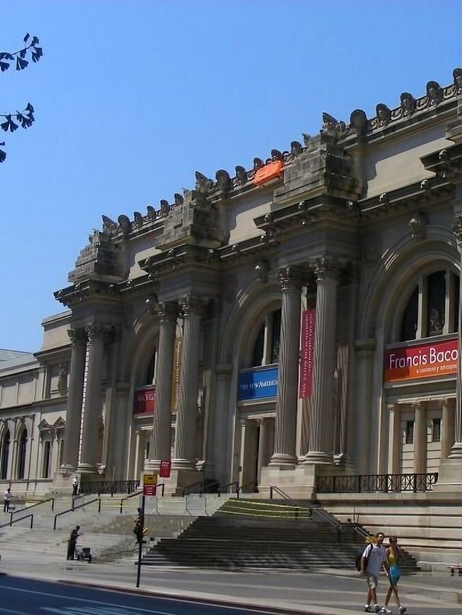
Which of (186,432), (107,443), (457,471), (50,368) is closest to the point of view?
(457,471)

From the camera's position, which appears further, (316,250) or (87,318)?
(87,318)

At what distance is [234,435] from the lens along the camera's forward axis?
54.2 metres

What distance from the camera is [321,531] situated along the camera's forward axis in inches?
1585

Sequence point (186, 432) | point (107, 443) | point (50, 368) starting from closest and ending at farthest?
point (186, 432) < point (107, 443) < point (50, 368)

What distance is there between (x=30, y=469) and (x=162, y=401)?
2341 cm

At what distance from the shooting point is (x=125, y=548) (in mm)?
39531

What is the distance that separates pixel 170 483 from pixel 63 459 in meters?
13.9

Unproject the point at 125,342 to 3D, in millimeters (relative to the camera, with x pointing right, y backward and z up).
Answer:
(-6195, -64625, -2086)

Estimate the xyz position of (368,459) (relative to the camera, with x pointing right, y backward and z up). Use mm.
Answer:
(5684, -45281, -6295)

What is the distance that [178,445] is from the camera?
53781 mm

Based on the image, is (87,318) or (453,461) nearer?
(453,461)

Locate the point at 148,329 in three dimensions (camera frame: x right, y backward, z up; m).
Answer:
(-4.79, -63.44, -1.30)

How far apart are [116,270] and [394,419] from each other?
1026 inches

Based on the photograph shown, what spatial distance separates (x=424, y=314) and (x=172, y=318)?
17.2m

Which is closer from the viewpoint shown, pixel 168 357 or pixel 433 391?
pixel 433 391

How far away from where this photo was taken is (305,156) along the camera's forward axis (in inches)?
1906

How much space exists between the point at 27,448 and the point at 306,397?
3705 centimetres

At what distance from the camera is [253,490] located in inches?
2066

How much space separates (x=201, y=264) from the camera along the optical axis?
182 ft

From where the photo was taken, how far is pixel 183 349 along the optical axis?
181ft

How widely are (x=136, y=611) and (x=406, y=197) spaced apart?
86.0 feet

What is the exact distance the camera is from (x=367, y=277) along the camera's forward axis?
46.5 m
